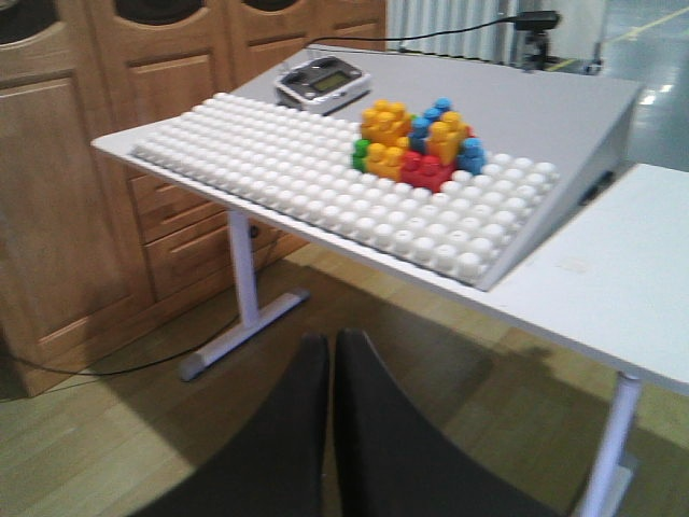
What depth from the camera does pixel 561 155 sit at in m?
0.81

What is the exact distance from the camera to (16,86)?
3.820ft

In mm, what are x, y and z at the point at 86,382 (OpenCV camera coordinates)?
(-699, 415, 1523)

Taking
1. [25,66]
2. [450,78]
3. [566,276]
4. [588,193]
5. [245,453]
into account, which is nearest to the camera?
[245,453]

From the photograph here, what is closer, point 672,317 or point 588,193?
point 672,317

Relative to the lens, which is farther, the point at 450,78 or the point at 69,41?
the point at 69,41

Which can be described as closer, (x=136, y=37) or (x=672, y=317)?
(x=672, y=317)

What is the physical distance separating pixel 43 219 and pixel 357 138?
841 millimetres

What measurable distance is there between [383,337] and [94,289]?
840 mm

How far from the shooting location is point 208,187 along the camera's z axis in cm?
90.9

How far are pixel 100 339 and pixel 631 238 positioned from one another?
139.4cm

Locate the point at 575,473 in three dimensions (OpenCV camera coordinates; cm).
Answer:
(52.8, 51.7, 117.4)

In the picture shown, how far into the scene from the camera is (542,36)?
1.04 meters

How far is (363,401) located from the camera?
0.07m

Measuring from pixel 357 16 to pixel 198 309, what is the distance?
3.847 ft

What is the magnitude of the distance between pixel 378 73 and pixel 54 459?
3.947 feet

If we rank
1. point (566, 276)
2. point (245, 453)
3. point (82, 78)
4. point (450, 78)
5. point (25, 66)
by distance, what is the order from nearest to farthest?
1. point (245, 453)
2. point (566, 276)
3. point (450, 78)
4. point (25, 66)
5. point (82, 78)

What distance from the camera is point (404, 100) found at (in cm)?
103.2

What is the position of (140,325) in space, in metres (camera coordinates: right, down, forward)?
(-0.593, 0.275, 1.648)

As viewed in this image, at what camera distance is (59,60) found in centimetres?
121.5

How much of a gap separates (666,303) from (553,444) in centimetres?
76.5

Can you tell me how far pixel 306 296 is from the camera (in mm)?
1781

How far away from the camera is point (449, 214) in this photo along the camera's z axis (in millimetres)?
724
